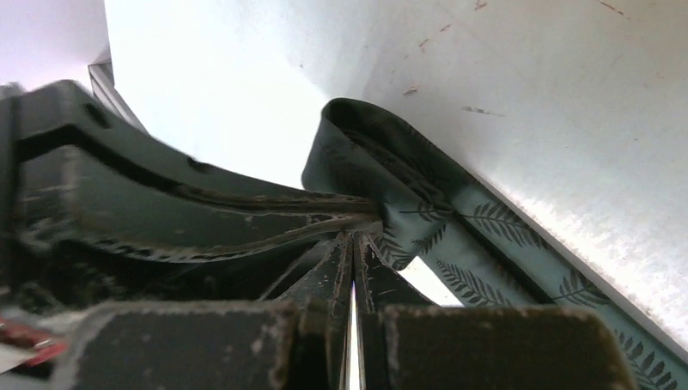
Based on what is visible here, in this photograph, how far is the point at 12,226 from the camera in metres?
0.067

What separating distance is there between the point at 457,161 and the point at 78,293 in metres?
0.137

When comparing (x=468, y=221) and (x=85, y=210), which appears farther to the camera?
(x=468, y=221)

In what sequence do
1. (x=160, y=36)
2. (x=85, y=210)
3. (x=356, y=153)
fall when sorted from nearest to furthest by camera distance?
(x=85, y=210) → (x=356, y=153) → (x=160, y=36)

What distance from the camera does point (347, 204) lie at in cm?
15.1

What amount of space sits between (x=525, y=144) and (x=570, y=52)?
0.113 feet

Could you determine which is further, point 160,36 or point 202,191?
point 160,36

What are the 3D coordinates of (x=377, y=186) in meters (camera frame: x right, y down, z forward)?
(0.014, -0.003, 0.157)

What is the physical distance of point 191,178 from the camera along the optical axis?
0.112 metres

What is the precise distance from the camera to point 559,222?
0.138m

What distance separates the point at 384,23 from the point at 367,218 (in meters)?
0.085

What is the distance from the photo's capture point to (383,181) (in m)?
0.156

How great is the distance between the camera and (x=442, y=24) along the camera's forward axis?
0.467ft

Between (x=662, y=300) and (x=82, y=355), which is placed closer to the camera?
(x=82, y=355)

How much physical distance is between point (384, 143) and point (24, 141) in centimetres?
12.9

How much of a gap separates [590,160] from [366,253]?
0.274 feet

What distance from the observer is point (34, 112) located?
0.087 meters

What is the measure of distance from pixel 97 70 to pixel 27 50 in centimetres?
7.0

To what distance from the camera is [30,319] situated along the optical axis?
0.063m

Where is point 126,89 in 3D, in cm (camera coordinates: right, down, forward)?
(-24.6, -11.9, 42.2)

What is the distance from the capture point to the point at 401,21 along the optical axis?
0.154 meters

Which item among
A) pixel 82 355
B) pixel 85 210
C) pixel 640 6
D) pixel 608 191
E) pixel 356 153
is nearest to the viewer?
pixel 82 355

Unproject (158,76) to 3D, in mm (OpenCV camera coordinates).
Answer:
(-174, -111, 349)
